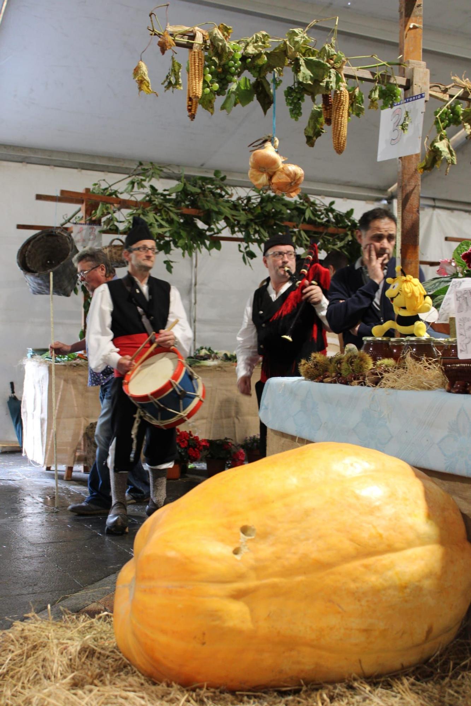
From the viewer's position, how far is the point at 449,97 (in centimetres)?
273

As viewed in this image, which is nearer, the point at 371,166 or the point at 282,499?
the point at 282,499

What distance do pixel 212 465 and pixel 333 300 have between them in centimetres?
289

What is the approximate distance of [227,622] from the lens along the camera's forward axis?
1064 millimetres

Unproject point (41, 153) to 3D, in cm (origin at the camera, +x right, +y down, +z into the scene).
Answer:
(-220, -226, 713)

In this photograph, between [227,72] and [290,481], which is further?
[227,72]

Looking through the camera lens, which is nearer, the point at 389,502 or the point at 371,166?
the point at 389,502

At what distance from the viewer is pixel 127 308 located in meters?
3.81

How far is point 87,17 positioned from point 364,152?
3.67 metres

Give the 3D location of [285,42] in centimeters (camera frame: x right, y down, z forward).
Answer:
(20, -123, 250)

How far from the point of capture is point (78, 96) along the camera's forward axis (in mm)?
6246

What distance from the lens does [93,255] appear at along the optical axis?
15.5 feet

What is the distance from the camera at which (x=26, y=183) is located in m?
7.27

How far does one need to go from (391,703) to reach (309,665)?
0.14 metres

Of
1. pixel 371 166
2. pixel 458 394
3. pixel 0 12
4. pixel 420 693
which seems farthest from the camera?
pixel 371 166

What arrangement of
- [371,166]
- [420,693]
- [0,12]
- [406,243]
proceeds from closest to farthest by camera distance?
1. [420,693]
2. [406,243]
3. [0,12]
4. [371,166]

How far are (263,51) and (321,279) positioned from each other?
1567 millimetres

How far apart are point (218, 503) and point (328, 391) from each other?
2.66 ft

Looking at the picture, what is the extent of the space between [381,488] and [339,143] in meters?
1.82

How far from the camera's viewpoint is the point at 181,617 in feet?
3.54

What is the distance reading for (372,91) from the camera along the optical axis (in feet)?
8.20

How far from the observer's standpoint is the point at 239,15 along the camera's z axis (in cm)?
533

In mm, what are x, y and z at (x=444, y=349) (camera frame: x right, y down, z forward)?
(599, -11, 1810)
